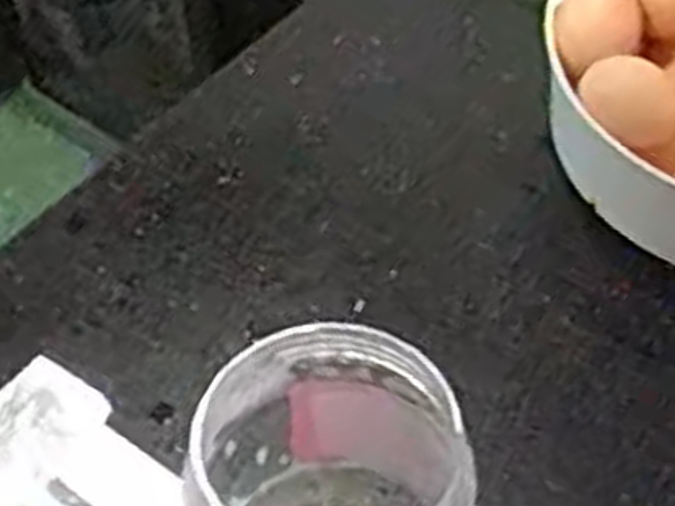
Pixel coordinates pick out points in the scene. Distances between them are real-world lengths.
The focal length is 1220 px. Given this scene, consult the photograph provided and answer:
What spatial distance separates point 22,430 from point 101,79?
1046 mm

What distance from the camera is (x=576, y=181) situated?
597 mm

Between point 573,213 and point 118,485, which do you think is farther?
point 573,213

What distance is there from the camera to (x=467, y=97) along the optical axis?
66.2 cm

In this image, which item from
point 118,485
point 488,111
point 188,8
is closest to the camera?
point 118,485

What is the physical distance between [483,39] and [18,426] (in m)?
0.330

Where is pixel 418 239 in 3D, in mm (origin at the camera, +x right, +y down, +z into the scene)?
(40, -7, 600)

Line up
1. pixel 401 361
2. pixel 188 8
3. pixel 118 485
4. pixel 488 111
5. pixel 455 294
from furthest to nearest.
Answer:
pixel 188 8 > pixel 488 111 > pixel 455 294 > pixel 118 485 > pixel 401 361

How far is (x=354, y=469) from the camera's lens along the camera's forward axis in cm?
49.2

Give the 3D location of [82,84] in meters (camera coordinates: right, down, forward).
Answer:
(-0.320, -0.213, 1.561)

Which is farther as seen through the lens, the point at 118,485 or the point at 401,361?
the point at 118,485

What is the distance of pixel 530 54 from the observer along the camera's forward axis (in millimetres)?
664

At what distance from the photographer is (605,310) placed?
0.557 m

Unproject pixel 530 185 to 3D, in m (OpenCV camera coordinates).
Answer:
(0.098, -0.034, 0.610)

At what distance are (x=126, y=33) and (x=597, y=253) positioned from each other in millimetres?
945

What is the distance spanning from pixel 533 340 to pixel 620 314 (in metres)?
0.042

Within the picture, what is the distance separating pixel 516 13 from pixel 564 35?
0.324ft

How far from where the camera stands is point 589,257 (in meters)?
0.578

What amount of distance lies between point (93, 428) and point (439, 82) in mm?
274

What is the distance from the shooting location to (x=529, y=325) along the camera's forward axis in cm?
56.2

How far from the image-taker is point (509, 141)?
2.073 feet

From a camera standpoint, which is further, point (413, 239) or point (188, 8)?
point (188, 8)

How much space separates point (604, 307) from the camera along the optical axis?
1.829 ft
